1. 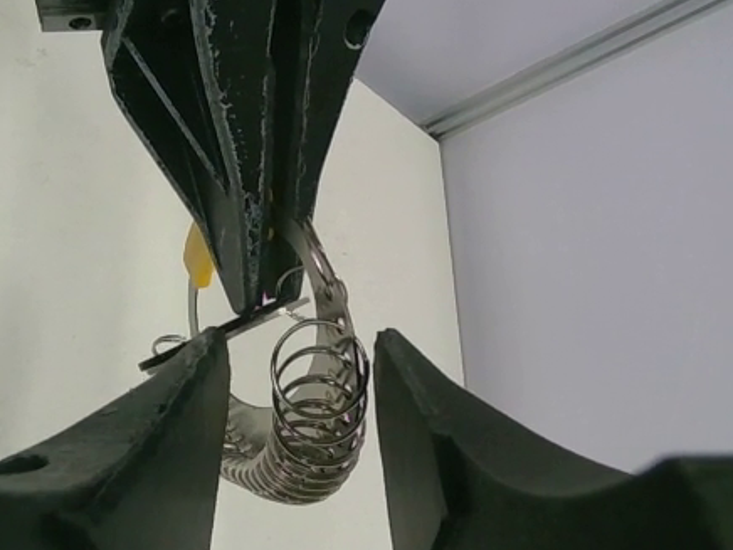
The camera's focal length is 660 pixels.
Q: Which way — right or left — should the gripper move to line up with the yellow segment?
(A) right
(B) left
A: (B) left
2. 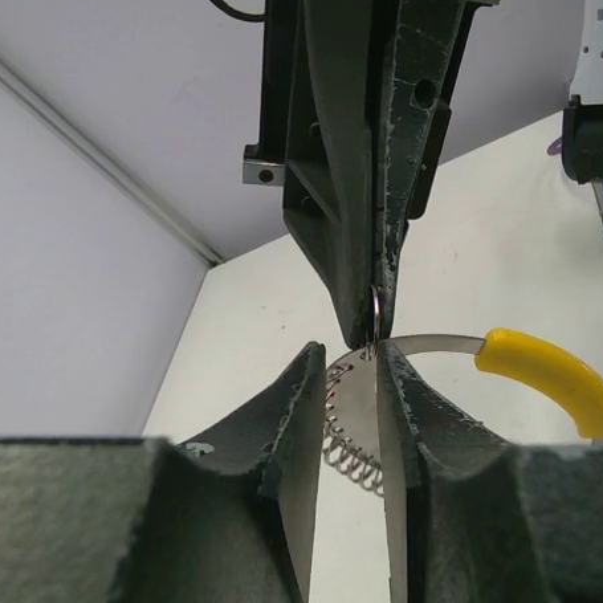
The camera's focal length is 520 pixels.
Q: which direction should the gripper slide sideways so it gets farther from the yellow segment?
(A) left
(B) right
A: (A) left
